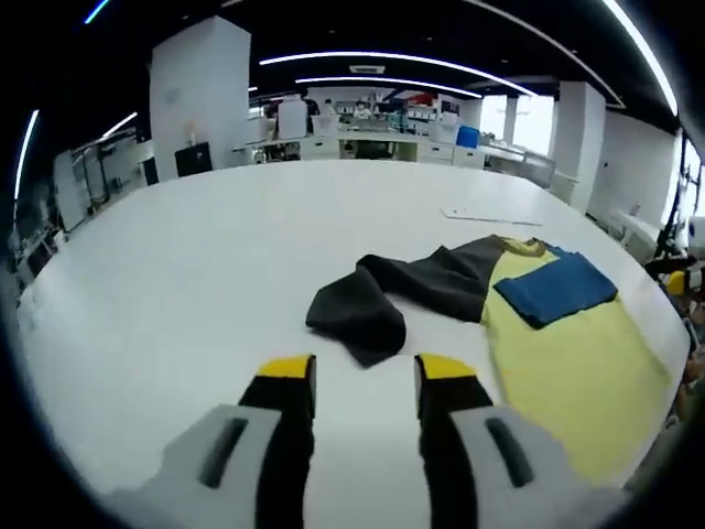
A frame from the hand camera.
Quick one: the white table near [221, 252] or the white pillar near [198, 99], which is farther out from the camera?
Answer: the white pillar
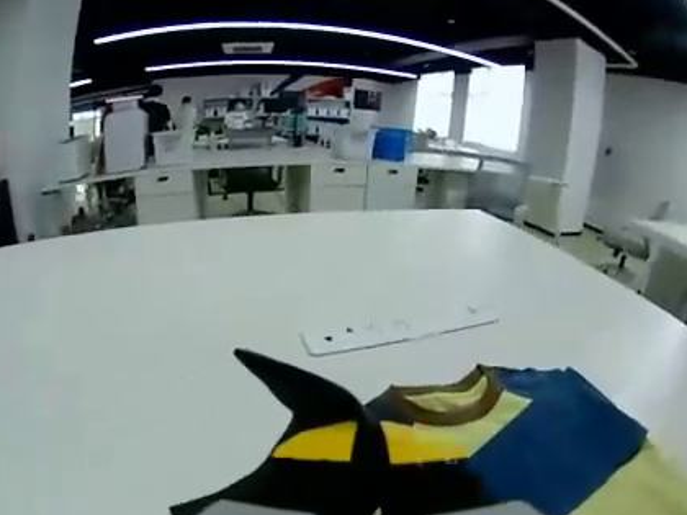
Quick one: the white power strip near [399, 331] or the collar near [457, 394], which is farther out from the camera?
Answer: the white power strip
